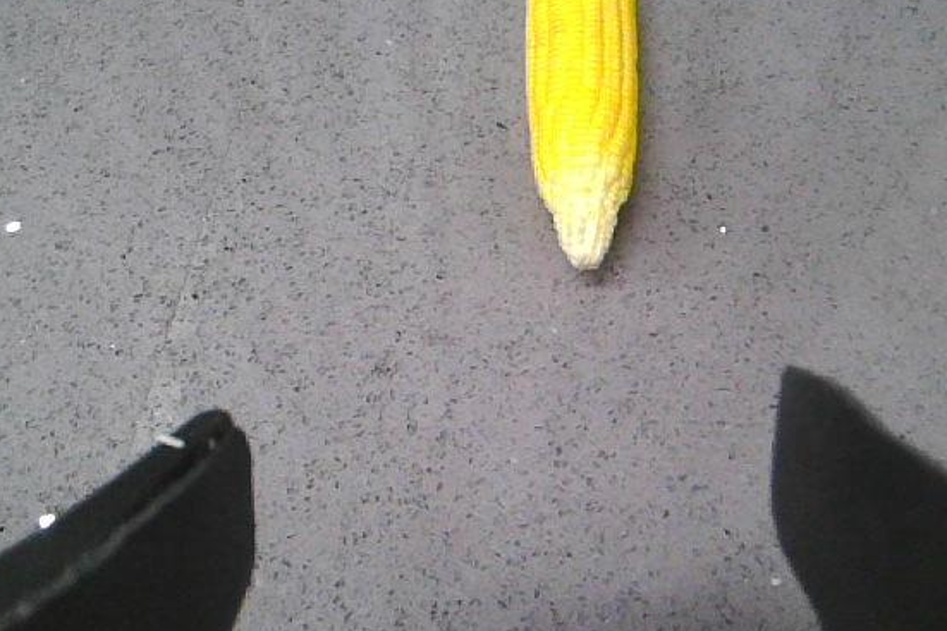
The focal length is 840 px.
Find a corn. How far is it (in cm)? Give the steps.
Pixel: (583, 81)
Endpoints: (526, 103), (640, 103)
Size in the image = 640 - 526 = 114 px
Actual size ≈ 4.7 cm
Depth = focal length * actual size / size in the image = 840 * 4.7 / 114 = 34.6 cm
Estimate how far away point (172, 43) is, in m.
0.427
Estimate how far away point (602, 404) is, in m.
0.307
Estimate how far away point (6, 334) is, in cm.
32.5
